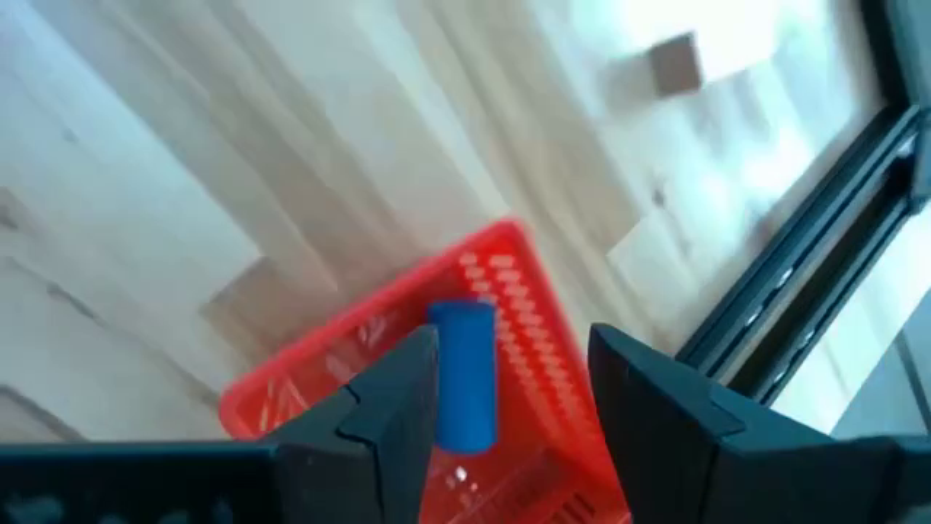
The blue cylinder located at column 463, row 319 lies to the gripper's left.
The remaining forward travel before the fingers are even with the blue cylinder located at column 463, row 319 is 7.8 centimetres.
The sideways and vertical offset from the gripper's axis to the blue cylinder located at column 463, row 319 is 1.6 centimetres to the left and 3.4 centimetres down.
